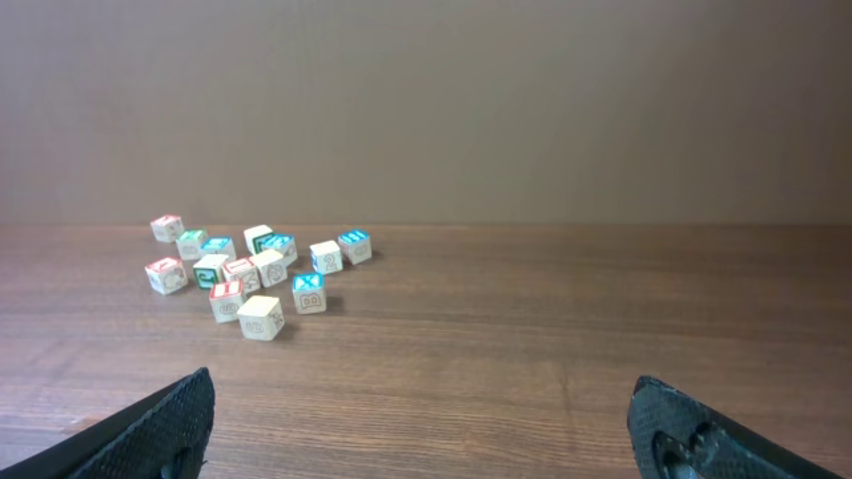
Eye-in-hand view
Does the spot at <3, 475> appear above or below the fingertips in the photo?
The spot at <3, 475> appears below the fingertips in the photo.

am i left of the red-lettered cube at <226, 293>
No.

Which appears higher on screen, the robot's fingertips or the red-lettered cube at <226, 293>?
In the image, the red-lettered cube at <226, 293> appears higher than the robot's fingertips.

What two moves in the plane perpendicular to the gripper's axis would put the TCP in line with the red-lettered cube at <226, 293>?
Shift 7.9 inches to the left and 6.3 inches down.

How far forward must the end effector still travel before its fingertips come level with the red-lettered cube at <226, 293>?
About 11.8 inches along the axis.

